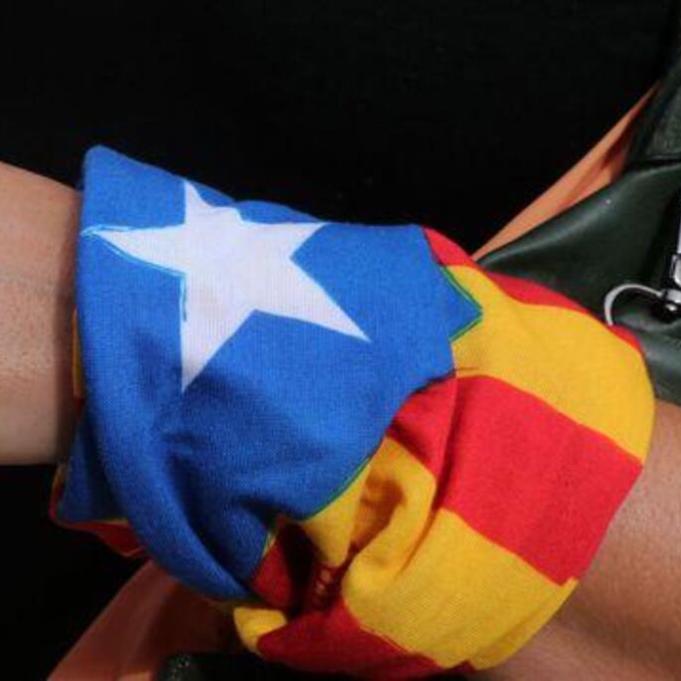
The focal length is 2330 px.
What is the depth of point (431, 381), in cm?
57.9
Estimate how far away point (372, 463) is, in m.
0.58
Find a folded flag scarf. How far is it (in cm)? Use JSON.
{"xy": [340, 424], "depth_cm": 57.2}
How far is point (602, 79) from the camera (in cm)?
69.0
